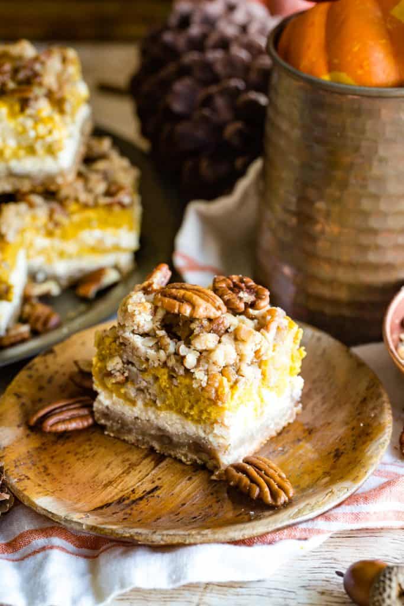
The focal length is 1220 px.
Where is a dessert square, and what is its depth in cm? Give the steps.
Location: (198, 368)
Edges: (93, 372), (300, 367)
Apparent size = √((300 - 93)² + (372 - 367)²) = 207 px
Real size ≈ 8.2 cm
Distance = focal length × real size / apparent size = 1220 × 8.2 / 207 = 48.3 cm
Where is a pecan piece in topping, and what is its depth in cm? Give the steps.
Location: (190, 301)
Edges: (155, 295), (225, 308)
Apparent size = √((225 - 155)² + (308 - 295)²) = 71 px
Real size ≈ 2.8 cm
Distance = focal length × real size / apparent size = 1220 × 2.8 / 71 = 48.1 cm
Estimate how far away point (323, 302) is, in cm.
56.9
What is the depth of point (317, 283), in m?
0.565
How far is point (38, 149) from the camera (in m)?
0.615
